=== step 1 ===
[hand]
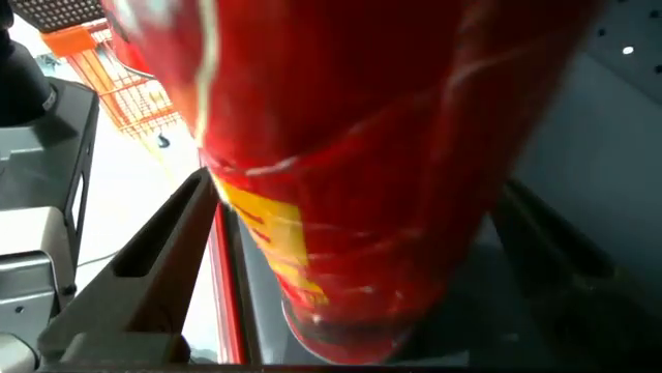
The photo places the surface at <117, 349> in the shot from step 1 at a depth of 6.0 centimetres.
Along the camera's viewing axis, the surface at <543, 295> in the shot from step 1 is 8.8 centimetres out.
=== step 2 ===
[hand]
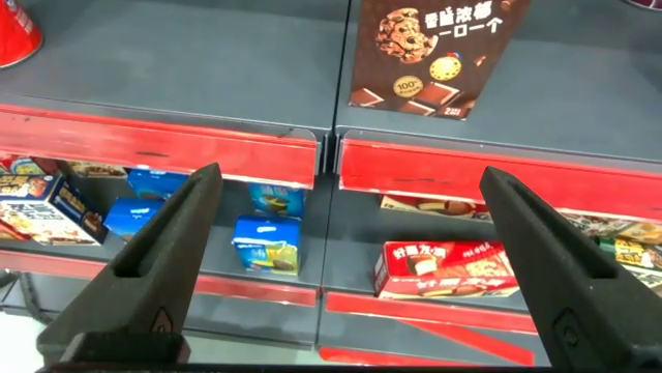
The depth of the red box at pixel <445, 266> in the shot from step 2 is 51.3 centimetres.
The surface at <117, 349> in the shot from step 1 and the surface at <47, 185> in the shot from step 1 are 38.3 centimetres apart.
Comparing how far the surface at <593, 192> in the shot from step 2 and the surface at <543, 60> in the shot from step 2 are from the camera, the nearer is the surface at <593, 192> in the shot from step 2.
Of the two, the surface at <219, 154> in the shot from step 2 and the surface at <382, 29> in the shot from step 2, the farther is the surface at <219, 154> in the shot from step 2.
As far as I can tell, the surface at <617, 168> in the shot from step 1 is 21.5 centimetres from the camera.
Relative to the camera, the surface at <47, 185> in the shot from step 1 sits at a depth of 34.6 centimetres.
